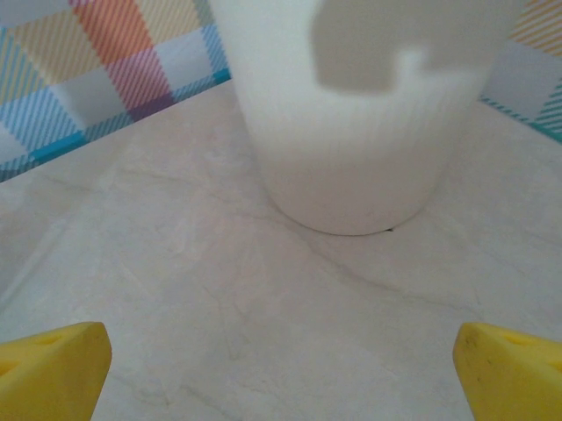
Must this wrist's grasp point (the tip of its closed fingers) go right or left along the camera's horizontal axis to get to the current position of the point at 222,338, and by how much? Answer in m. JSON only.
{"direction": "left", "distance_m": 0.055}

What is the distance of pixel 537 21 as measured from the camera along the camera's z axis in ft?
1.399

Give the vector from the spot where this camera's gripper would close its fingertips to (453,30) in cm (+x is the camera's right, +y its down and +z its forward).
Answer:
(9.9, -13.8, 10.1)

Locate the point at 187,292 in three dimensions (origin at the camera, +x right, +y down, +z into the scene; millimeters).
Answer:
(-97, 88, 374)

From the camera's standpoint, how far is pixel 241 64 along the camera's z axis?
26.9 centimetres

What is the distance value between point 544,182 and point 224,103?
464mm

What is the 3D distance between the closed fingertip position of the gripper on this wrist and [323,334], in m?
0.256

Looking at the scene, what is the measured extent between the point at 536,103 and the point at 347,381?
0.453 meters

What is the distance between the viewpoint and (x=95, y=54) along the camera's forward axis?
0.532m

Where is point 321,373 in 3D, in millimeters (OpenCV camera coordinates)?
(41, 146, 311)

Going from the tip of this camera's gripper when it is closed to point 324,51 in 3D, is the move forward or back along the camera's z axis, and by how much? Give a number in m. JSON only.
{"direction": "forward", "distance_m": 0.124}

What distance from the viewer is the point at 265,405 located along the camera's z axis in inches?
11.81

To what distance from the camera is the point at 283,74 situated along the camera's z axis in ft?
0.815

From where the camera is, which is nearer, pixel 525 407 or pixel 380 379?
pixel 525 407

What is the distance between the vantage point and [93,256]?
41.6 centimetres

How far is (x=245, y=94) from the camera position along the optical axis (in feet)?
0.979

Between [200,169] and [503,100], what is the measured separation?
455 millimetres

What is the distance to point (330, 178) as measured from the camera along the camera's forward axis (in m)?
0.321

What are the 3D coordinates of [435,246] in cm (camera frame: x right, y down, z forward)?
(17.3, 3.7, 37.5)

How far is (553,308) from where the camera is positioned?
0.322 meters

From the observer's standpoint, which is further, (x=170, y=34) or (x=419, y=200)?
(x=170, y=34)

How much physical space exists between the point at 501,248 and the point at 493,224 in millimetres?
32

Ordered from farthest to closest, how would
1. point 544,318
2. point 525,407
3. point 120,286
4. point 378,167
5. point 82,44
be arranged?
point 82,44, point 120,286, point 544,318, point 378,167, point 525,407

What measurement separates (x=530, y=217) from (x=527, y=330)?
13.6 centimetres

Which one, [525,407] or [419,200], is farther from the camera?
[419,200]

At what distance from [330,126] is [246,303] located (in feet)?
0.653

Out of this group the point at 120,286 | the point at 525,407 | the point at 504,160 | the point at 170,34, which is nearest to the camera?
the point at 525,407
